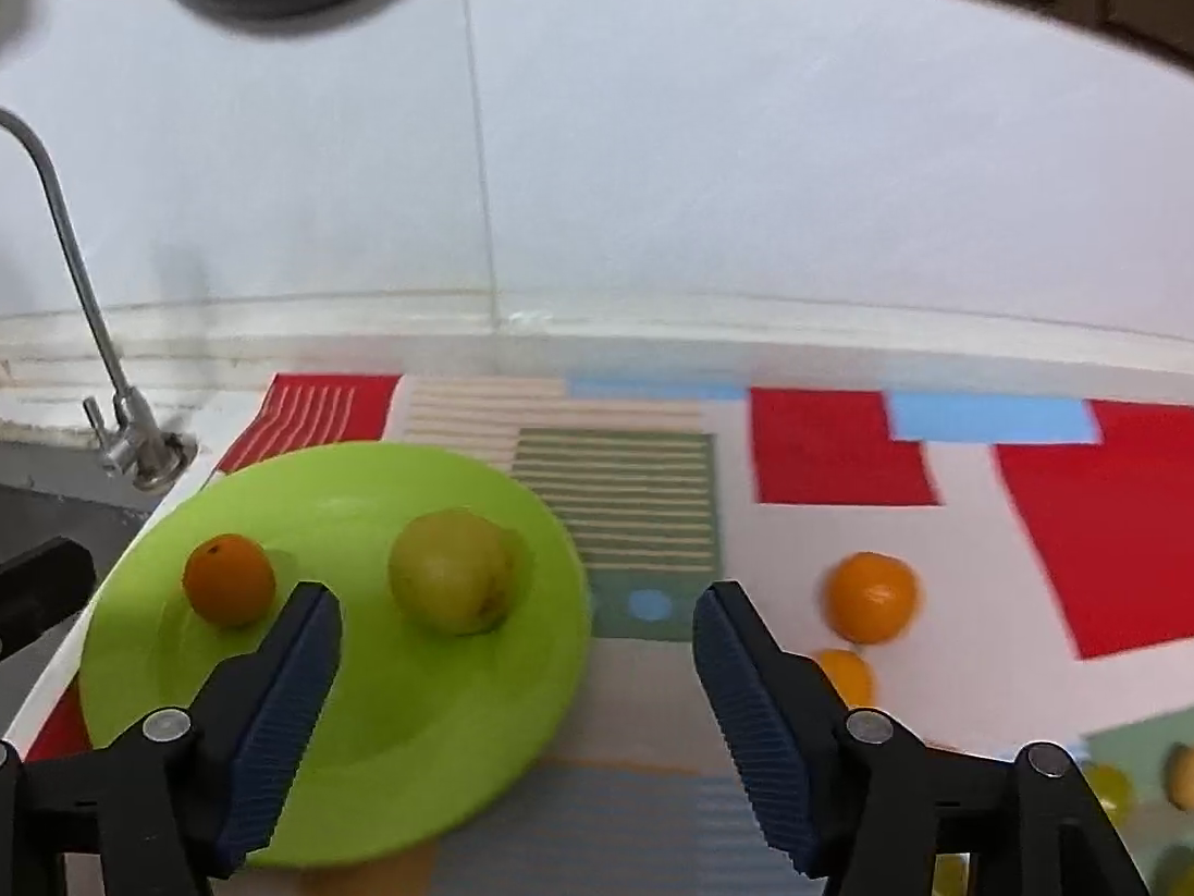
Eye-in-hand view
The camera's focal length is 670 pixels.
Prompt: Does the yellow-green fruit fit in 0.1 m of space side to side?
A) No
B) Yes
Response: B) Yes

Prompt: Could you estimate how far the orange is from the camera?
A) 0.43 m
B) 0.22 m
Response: B) 0.22 m

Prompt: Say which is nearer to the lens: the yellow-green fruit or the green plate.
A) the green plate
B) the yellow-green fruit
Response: A) the green plate

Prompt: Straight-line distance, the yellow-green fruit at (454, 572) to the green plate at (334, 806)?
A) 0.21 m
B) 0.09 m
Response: B) 0.09 m

